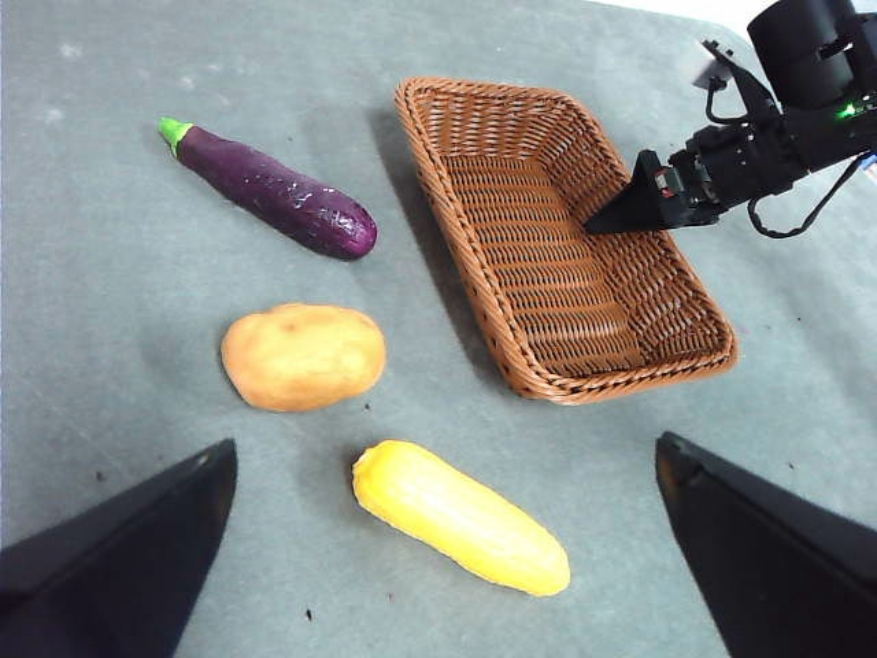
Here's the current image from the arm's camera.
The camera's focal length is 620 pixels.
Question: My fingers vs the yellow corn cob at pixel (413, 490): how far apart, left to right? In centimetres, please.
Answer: 1.8cm left

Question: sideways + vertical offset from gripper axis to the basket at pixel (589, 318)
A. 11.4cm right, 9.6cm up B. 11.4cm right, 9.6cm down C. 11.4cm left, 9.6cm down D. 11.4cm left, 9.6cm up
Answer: B.

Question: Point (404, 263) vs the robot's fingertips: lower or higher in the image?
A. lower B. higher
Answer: B.

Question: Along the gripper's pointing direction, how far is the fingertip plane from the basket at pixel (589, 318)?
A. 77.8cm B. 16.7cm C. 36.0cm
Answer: C.

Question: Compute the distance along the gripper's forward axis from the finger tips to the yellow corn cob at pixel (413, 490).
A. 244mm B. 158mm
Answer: B.

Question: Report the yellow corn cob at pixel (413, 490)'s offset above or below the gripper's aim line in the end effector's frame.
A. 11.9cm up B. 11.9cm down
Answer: B.

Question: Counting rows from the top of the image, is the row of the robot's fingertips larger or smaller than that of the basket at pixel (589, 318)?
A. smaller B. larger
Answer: B.

